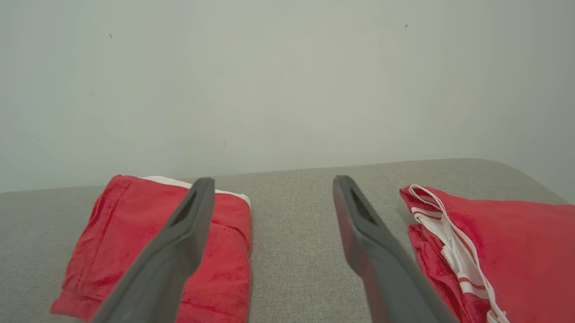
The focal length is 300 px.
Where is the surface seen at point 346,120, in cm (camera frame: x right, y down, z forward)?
(12.8, -8.9, 65.1)

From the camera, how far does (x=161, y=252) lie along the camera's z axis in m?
0.07

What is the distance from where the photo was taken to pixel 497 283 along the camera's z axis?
0.729 feet

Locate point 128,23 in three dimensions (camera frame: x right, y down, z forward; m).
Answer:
(-0.314, -0.272, 0.588)

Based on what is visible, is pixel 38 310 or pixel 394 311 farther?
pixel 38 310

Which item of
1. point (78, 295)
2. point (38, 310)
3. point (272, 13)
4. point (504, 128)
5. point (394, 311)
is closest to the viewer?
point (394, 311)

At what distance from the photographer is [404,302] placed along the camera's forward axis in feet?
0.21

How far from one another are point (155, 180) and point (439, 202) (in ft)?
1.01

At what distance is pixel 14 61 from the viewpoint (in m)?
0.62

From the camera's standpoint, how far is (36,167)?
71.4cm

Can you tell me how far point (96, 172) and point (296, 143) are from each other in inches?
19.51

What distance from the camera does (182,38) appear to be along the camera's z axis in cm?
59.7

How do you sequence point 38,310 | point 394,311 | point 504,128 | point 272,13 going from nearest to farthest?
1. point 394,311
2. point 38,310
3. point 272,13
4. point 504,128

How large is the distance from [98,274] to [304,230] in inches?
7.91

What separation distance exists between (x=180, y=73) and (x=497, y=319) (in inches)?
24.97

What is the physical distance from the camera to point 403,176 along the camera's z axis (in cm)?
44.8

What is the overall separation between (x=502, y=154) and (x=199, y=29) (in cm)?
71.1

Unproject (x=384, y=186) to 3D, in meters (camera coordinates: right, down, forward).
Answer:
(0.136, 0.034, 0.416)

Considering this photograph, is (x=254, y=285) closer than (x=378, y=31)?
Yes

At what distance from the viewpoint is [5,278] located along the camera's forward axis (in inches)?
11.84

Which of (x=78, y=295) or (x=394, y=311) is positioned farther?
(x=78, y=295)

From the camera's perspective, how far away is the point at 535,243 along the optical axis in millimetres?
251

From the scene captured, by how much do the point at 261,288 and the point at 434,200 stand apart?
194mm
